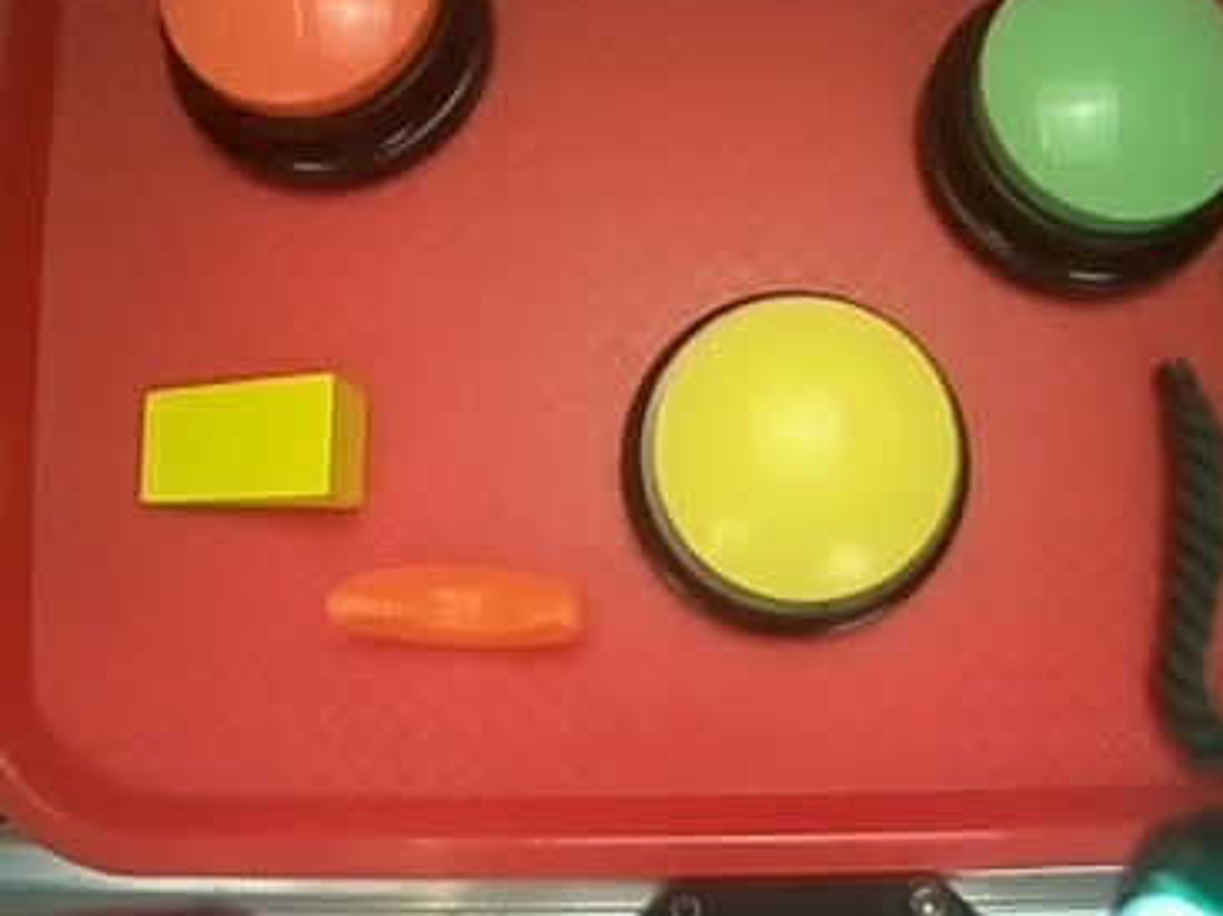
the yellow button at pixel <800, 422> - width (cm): 8
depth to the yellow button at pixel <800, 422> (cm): 26
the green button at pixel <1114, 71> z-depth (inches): 10
